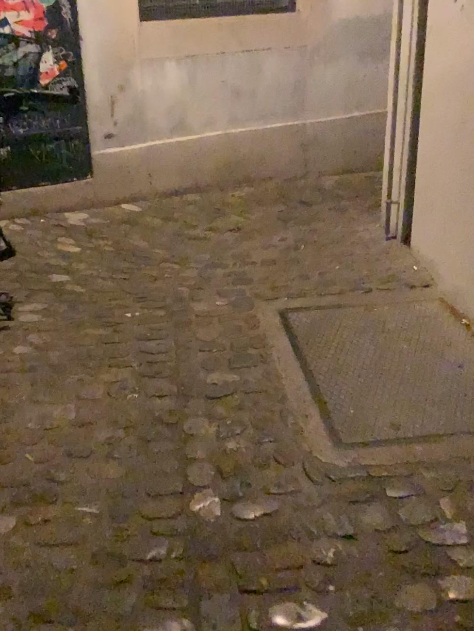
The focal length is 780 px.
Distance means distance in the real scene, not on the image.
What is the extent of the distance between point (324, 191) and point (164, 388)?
2368mm

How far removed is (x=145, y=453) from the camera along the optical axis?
220 cm

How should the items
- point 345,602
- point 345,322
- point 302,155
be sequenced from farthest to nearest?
point 302,155
point 345,322
point 345,602

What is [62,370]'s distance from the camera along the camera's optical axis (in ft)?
8.47

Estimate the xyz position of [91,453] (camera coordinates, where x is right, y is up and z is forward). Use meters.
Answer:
(-0.41, -0.39, 2.19)

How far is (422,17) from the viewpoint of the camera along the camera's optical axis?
308 cm

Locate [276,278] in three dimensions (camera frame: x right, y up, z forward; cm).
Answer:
(17, 15, 326)

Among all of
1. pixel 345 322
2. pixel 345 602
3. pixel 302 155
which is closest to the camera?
pixel 345 602

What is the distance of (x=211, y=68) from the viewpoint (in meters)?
4.30

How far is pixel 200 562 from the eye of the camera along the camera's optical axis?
71.7 inches

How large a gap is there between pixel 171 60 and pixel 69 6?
677mm

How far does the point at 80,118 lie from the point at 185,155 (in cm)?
69

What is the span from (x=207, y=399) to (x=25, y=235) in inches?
66.3

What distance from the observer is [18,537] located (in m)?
1.87

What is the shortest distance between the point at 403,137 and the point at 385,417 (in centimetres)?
160

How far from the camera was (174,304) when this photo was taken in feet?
10.0

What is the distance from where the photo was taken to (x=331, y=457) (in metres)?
2.15

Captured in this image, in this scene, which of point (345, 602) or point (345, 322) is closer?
point (345, 602)

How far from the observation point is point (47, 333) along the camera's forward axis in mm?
2804

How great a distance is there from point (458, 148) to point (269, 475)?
4.82 ft

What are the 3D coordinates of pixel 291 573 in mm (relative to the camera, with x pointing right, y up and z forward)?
(122, -586, 1791)

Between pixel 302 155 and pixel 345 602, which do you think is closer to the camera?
pixel 345 602
